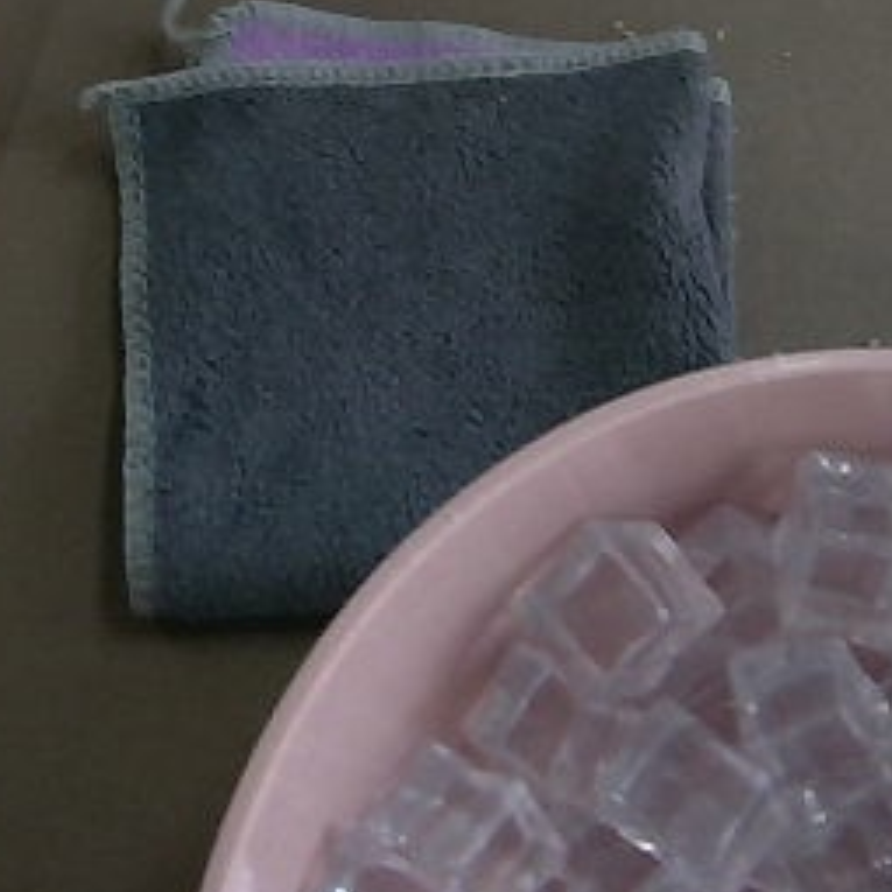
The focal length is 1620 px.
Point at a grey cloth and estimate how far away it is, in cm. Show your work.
Pixel: (411, 239)
Endpoints: (124, 323), (727, 275)
Size in the image = √((727 − 124)² + (323 − 275)²) = 605 px
Real size ≈ 12.3 cm
Distance from the camera = focal length × real size ÷ size in the image = 1620 × 12.3 ÷ 605 = 32.9 cm
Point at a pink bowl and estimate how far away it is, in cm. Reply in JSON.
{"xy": [690, 442], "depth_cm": 25.0}
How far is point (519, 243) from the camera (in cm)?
33.6
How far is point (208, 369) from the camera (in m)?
0.323
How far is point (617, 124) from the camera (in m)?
0.343
